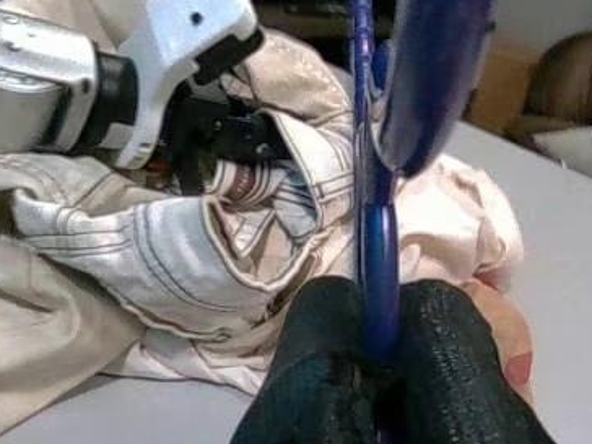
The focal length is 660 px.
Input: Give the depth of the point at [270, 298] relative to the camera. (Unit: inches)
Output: 12.7in
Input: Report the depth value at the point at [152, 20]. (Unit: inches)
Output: 13.2in
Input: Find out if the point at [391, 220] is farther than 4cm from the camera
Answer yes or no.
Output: Yes
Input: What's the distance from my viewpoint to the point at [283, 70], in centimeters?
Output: 40.5cm
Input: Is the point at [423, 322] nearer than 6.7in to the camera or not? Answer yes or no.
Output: Yes
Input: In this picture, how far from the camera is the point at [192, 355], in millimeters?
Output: 330mm
